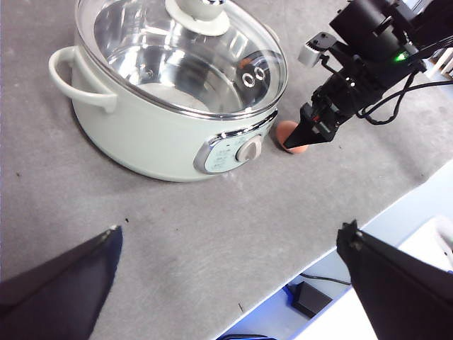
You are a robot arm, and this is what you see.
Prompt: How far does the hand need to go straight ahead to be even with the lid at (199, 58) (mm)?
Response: 376 millimeters

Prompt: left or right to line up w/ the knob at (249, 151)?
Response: Right

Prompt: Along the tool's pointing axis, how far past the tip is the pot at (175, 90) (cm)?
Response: 38.4 centimeters

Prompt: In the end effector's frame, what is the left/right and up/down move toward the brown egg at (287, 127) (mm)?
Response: Right: 87 millimeters; down: 42 millimeters

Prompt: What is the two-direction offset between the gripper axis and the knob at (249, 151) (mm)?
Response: Right: 20 millimeters; down: 35 millimeters

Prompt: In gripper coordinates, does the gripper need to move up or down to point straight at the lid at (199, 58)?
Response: Up

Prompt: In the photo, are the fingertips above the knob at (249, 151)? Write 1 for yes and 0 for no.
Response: 0

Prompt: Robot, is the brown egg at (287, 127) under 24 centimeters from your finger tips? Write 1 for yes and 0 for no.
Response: 0

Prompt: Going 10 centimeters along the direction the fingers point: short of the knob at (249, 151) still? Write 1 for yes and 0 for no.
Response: 1

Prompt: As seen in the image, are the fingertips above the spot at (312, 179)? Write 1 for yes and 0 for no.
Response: 0

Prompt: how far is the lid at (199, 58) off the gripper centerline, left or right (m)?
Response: Left: 0.047 meters

